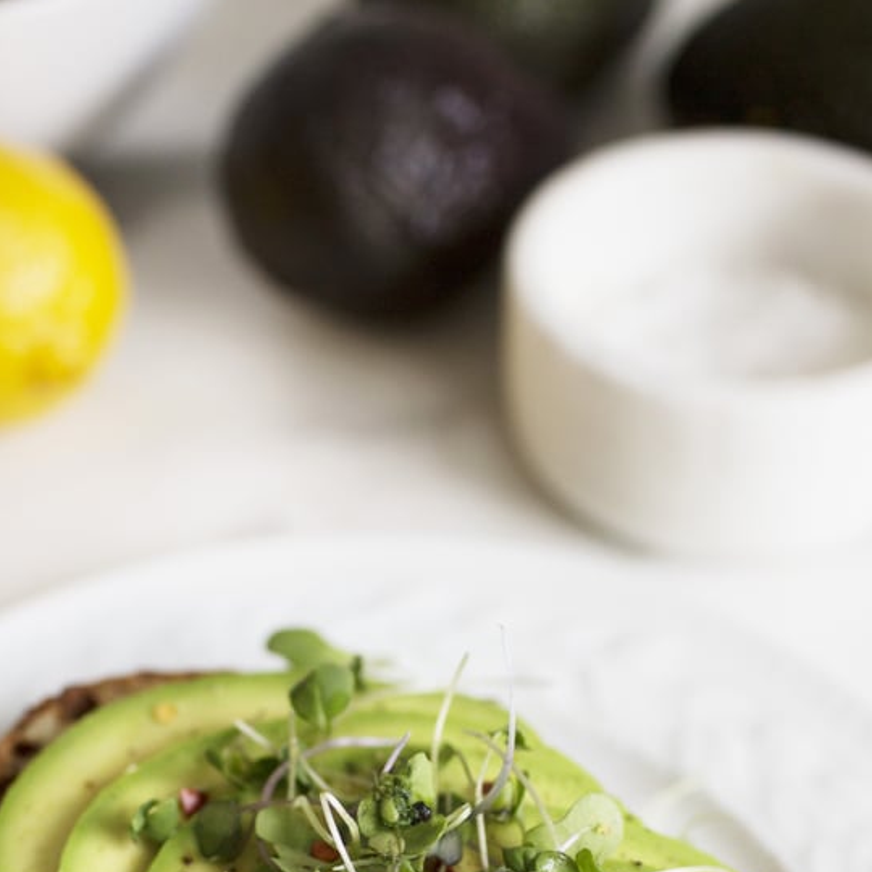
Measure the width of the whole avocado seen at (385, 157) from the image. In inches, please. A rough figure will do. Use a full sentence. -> The real width of the whole avocado seen at (385, 157) is roughly 3 inches.
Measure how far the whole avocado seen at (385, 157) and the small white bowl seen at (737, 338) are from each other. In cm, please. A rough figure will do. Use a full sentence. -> The actual distance between the whole avocado seen at (385, 157) and the small white bowl seen at (737, 338) is close to 8 centimetres.
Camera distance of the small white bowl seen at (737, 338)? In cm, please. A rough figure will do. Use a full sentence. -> The camera is separated from the small white bowl seen at (737, 338) by 52 centimetres.
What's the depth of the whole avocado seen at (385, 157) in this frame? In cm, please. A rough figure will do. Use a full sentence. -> The whole avocado seen at (385, 157) has a depth from the camera of 52 centimetres.
